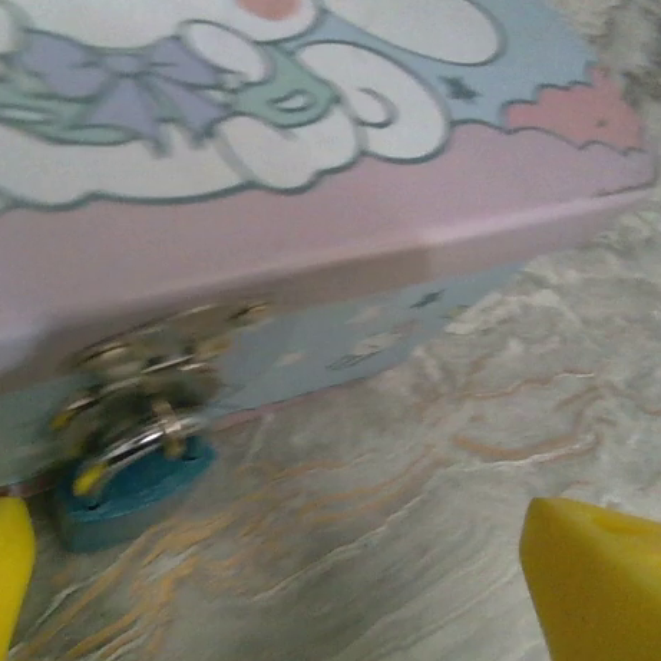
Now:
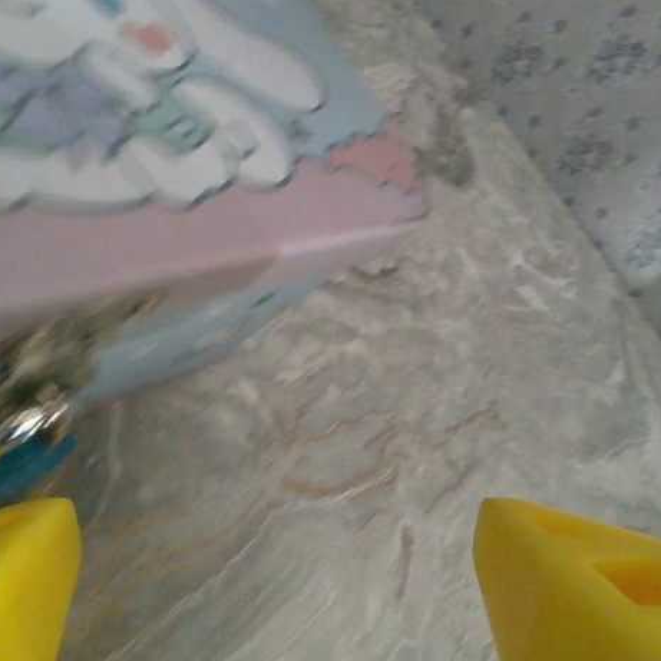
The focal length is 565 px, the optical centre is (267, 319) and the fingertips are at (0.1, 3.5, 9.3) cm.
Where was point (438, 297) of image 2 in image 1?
[658, 242]
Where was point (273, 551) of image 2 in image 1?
[440, 512]
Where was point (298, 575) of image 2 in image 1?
[472, 541]
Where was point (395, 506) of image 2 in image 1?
[597, 479]
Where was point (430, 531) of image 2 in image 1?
[648, 511]
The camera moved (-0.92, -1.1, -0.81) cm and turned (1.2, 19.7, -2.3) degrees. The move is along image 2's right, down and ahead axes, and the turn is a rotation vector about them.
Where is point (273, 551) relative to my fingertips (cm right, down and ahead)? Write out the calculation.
Match in image 1: (440, 512)
Lens distortion: small
Corrected for the turn = (440, 512) rotated by (-1.2, -19.7, 2.3) degrees = (233, 520)
Shift in x = 233 - 273 = -40 px
Pixels from centre = 233 - 267 = -34 px
Depth = (focal length · move right - pixels from centre · move ahead) / shift = (565 · (-0.92) - (-34) · (-0.81)) / (-40) = (-519.8 - 27.54) / (-40) = -547.34 / (-40) = 13.7 cm
Right of the camera = (x - centre x) · depth / focal length = (273 - 267) · 13.7 / 565 = 0.1 cm
Down from the camera = (y - centre y) · depth / focal length = (551 - 319) · 13.7 / 565 = 5.6 cm
From the fingertips = (right, down, depth) - fingertips = (0.1, 5.6, 13.7) - (0.1, 3.5, 9.3) = (0.0, 2.1, 4.4) cm
Between the fingers? no
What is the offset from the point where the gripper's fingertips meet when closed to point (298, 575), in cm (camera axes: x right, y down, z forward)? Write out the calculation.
Match in image 1: (472, 541)
Lens distortion: small
Corrected for the turn = (472, 541) rotated by (-1.2, -19.7, 2.3) degrees = (262, 545)
Shift in x = 262 - 298 = -36 px
Pixels from centre = 262 - 267 = -5 px
Depth = (focal length · move right - pixels from centre · move ahead) / shift = (565 · (-0.92) - (-5) · (-0.81)) / (-36) = (-519.8 - 4.05) / (-36) = -523.85 / (-36) = 14.6 cm
Right of the camera = (x - centre x) · depth / focal length = (298 - 267) · 14.6 / 565 = 0.8 cm
Down from the camera = (y - centre y) · depth / focal length = (575 - 319) · 14.6 / 565 = 6.6 cm
From the fingertips = (right, down, depth) - fingertips = (0.8, 6.6, 14.6) - (0.1, 3.5, 9.3) = (0.7, 3.1, 5.3) cm
Between the fingers? no
